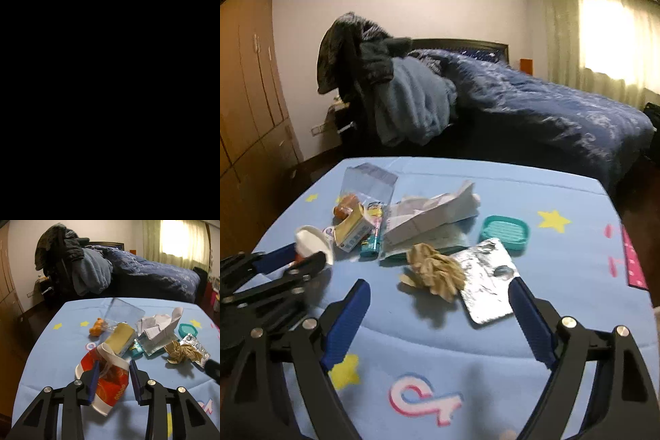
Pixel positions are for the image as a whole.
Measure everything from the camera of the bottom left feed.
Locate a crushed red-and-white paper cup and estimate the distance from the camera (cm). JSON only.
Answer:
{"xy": [110, 377], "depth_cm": 10.3}

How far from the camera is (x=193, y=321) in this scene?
24.4cm

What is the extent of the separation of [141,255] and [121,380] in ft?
12.227

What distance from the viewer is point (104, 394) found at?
0.094 meters

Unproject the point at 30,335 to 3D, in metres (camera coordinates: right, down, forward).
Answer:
(-1.045, 0.053, 1.077)

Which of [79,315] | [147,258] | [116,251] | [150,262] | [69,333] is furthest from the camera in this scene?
[147,258]

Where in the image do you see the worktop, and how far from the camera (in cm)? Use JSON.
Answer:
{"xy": [51, 348], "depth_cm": 19.8}

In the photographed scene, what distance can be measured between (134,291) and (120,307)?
24.73 inches

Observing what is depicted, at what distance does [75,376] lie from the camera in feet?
0.491

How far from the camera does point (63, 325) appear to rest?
25.7 centimetres

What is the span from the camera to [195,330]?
19.8cm

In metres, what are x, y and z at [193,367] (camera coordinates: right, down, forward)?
(0.157, 0.067, 0.139)

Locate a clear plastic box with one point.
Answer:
(124,311)

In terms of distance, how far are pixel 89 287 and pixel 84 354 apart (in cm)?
54.0

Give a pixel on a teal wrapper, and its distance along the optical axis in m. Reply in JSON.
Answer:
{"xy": [136, 349], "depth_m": 0.172}

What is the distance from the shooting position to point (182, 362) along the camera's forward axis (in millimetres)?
151

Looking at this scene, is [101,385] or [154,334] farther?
[154,334]

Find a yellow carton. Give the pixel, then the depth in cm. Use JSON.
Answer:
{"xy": [119, 338], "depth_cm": 17.1}

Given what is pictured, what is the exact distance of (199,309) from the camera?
305mm

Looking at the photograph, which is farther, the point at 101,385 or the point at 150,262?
the point at 150,262

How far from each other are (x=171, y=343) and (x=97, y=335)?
0.146 metres

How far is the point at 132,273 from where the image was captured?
666 mm
